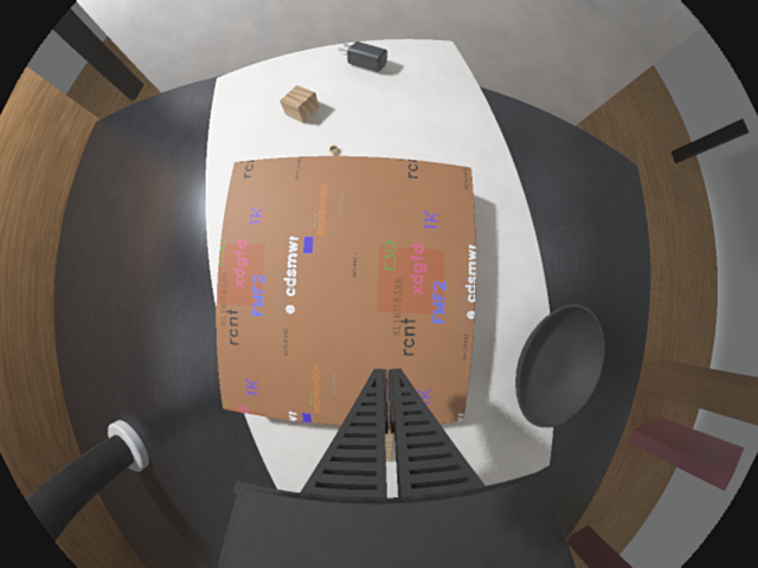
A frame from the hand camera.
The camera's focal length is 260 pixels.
Measured left/right from the fingertips, the block seen at 300,103 sits 8.8 centimeters left.
The lateral offset of the box seen at 345,284 from the gripper fingertips is 3.0 centimeters left.
Aiming the tool tip at the charger seen at 365,56 without moving forward requires 1.9 centimeters left and 25.8 centimeters up.
Weighing the point at 342,343 against the bowl seen at 559,366, the one closer to the hand is the point at 342,343.
In the plane perpendicular to the gripper's axis, the tool must move to align with the point at 505,147 by 15.7 centimeters right and 14.2 centimeters up.
The point at 191,333 lies roughly 24.7 centimeters from the fingertips.
Counting only the direction the gripper points, the block seen at 300,103 is ahead of the jaw tips by 19.0 centimeters.
